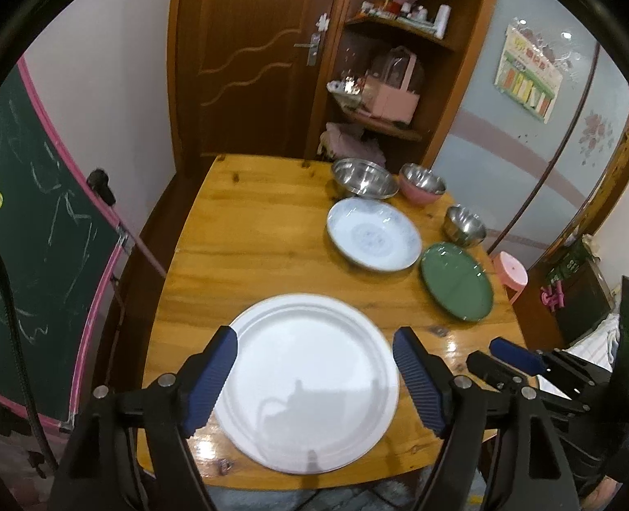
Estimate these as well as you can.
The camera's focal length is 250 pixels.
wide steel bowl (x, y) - (364, 178)
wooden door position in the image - (248, 62)
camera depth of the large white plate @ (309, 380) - 275 mm
